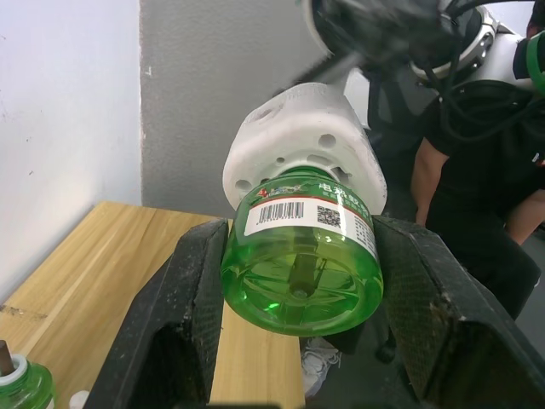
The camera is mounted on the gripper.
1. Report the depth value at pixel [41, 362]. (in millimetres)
roughly 303 mm
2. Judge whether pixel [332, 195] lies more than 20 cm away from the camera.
no
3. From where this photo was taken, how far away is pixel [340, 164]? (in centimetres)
roughly 11.6 cm
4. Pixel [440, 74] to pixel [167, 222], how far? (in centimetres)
roughly 43.2 cm
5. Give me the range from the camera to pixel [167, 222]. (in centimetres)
roughly 54.5 cm
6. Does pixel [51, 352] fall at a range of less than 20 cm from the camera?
no
